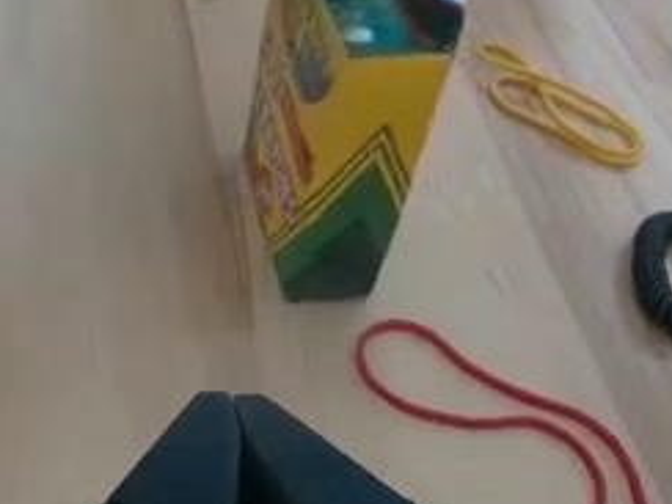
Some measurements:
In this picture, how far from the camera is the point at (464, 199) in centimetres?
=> 34.0 cm
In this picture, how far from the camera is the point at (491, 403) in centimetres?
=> 28.1 cm
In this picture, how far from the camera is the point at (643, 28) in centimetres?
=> 45.9 cm
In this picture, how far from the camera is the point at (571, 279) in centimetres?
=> 32.7 cm
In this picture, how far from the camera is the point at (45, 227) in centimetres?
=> 27.6 cm
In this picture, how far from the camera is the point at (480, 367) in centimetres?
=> 28.9 cm
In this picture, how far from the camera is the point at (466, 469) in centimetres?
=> 26.2 cm
